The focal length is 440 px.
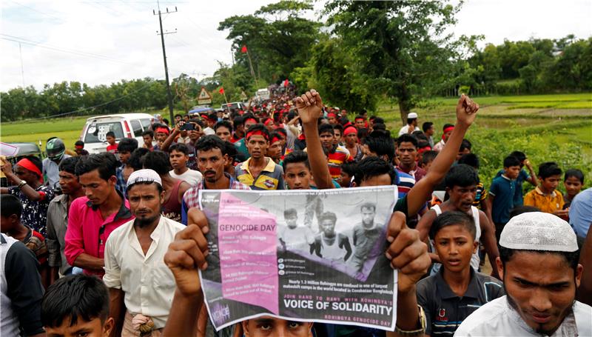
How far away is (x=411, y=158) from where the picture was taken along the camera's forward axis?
504 centimetres

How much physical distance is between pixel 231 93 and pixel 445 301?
140 ft

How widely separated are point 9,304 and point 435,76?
12584 millimetres

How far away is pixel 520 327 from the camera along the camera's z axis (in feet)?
5.44

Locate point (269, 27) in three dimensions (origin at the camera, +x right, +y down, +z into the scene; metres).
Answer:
(-2.97, -16.01, 49.69)

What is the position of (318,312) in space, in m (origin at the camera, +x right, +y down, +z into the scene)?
(0.08, 0.51, 1.54)

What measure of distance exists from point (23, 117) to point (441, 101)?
51639 millimetres

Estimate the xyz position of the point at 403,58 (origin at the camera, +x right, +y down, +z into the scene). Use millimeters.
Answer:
(3108, -3182, 12664)

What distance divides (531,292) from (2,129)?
5255 centimetres

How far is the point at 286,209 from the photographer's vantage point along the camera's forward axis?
1.55 metres

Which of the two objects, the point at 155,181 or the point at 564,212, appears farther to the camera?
the point at 564,212

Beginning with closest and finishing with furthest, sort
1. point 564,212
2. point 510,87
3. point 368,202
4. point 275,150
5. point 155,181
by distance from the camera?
point 368,202 → point 155,181 → point 564,212 → point 275,150 → point 510,87

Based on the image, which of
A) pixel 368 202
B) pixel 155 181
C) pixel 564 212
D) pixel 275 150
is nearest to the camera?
pixel 368 202

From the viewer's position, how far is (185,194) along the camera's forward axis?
363cm

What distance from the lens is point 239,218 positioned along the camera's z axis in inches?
61.2

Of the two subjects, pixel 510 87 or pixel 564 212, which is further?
pixel 510 87

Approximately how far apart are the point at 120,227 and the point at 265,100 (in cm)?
3263

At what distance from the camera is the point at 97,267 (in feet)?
10.5

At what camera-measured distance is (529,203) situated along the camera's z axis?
584cm

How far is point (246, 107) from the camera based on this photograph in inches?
1057

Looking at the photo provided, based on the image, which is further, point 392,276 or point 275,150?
point 275,150

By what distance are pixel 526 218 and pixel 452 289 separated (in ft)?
3.35

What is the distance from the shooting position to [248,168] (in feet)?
15.6
